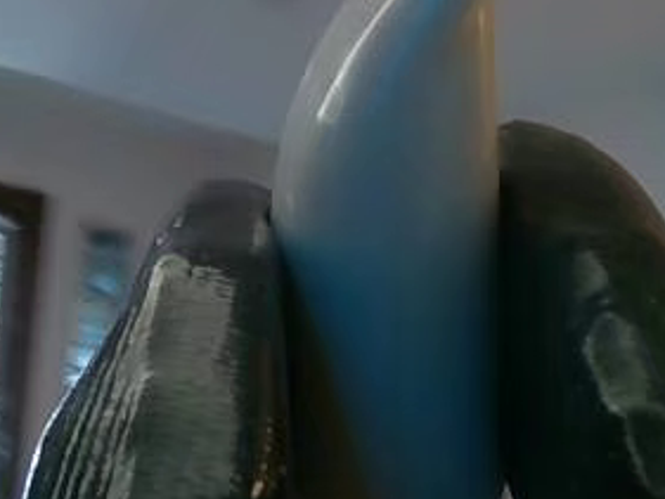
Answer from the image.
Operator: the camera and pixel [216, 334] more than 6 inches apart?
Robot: no
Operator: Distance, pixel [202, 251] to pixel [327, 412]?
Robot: 0.8 inches
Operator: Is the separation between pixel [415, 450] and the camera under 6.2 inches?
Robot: yes
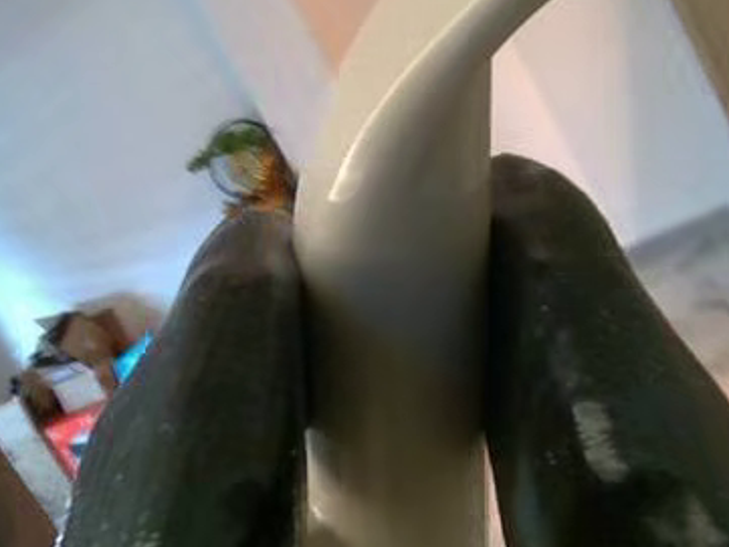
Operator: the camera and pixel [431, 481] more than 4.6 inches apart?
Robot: no
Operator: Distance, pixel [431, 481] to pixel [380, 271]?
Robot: 1.1 inches
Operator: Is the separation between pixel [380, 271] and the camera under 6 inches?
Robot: yes
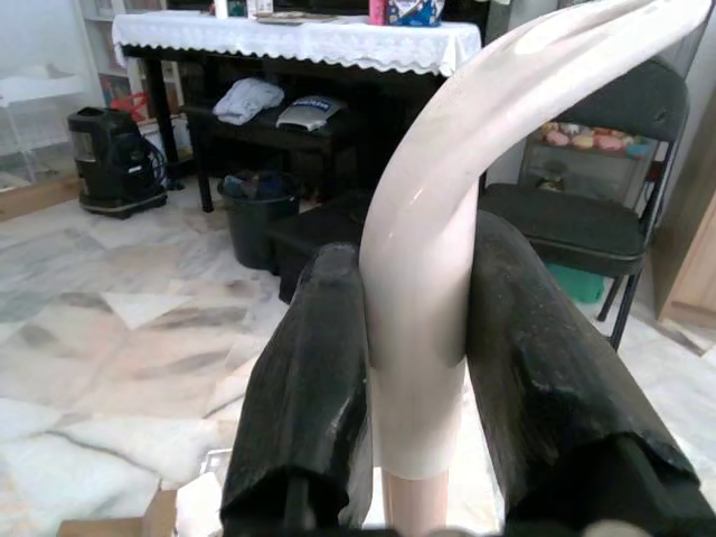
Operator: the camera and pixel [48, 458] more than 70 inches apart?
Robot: no
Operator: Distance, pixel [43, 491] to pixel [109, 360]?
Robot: 12.4 inches
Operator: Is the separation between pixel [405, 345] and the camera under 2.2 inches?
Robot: no
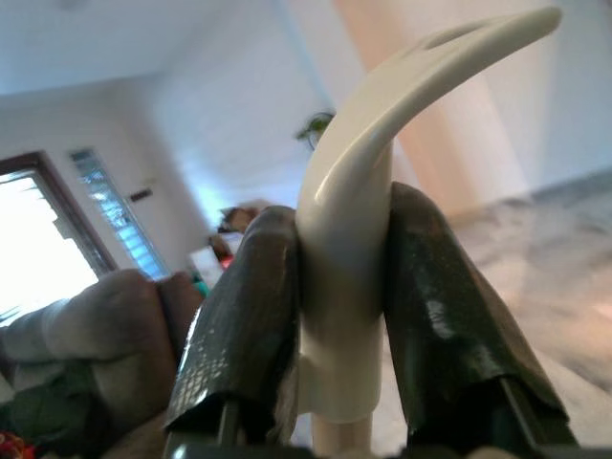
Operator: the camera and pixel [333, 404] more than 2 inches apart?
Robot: yes
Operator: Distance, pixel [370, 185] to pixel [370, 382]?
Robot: 2.1 inches
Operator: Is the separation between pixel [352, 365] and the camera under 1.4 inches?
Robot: no
